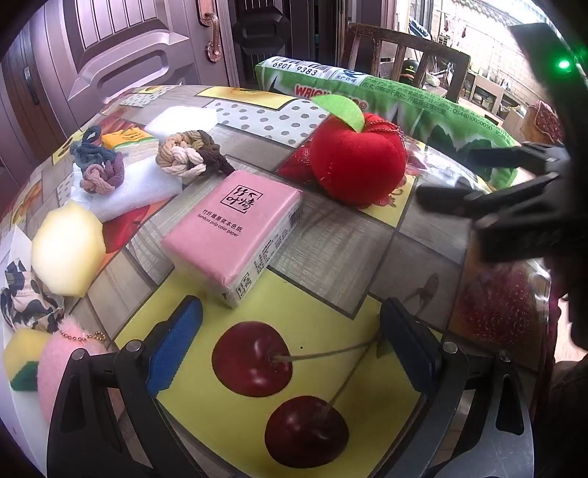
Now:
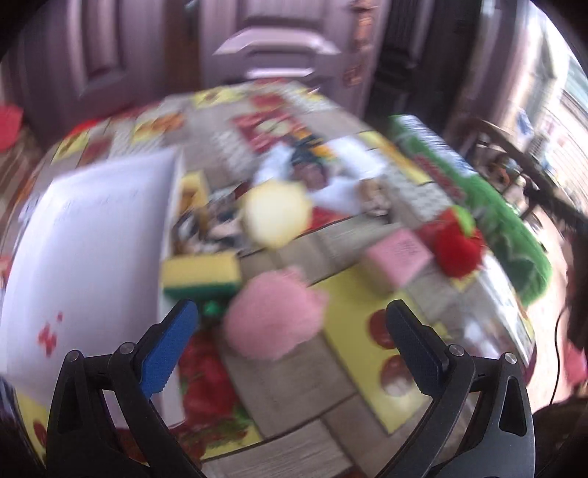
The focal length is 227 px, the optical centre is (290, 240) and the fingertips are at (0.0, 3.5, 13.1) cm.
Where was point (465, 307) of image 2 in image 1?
[414, 244]
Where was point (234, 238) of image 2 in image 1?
[49, 299]
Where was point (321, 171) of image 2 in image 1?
[109, 165]
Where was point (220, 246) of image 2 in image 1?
[35, 317]
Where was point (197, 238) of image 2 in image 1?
[15, 317]
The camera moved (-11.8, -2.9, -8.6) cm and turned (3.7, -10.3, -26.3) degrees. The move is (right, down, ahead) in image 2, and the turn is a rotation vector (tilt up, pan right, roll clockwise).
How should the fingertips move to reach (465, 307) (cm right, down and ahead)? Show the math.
In image 1: (414, 244)
Lens distortion: too large to triangulate
Estimated depth ≈ 20.5 cm
Right of the camera ≈ 21.1 cm
Down from the camera ≈ 8.1 cm
From the fingertips = (right, down, depth) - fingertips = (21.1, 8.1, 20.5) - (0.0, 3.5, 13.1) = (21.1, 4.6, 7.4) cm
Between the fingers? no
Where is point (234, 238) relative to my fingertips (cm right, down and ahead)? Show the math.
In image 1: (49, 299)
Lens distortion: too large to triangulate
Estimated depth ≈ 19.4 cm
Right of the camera = (x - centre x) × depth / focal length = (234 - 290) × 19.4 / 227 = -4.8 cm
Down from the camera = (y - centre y) × depth / focal length = (238 - 240) × 19.4 / 227 = -0.2 cm
From the fingertips = (right, down, depth) - fingertips = (-4.8, -0.2, 19.4) - (0.0, 3.5, 13.1) = (-4.8, -3.7, 6.3) cm
Between the fingers? no
